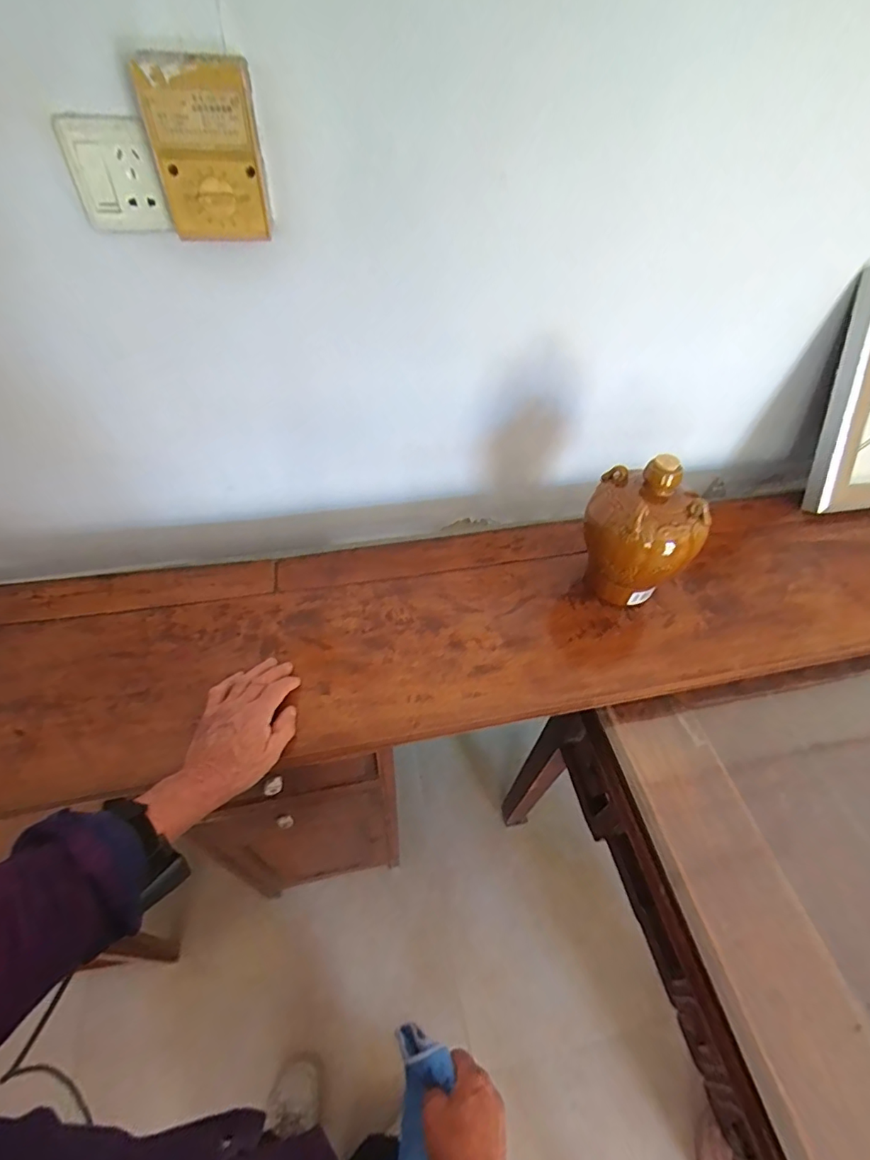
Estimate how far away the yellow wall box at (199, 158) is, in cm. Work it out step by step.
Endpoints: (185, 53), (215, 241)
Actual size ≈ 17.7 cm
Apparent size = √((215 - 185)² + (241 - 53)²) = 190 px
Focal length ≈ 510 px
Distance = focal length · actual size / apparent size = 510 · 17.7 / 190 = 47.5 cm
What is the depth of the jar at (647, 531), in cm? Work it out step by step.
Endpoints: (647, 463), (647, 600)
Actual size ≈ 18.2 cm
Apparent size = 600 - 463 = 137 px
Distance = focal length · actual size / apparent size = 510 · 18.2 / 137 = 67.8 cm
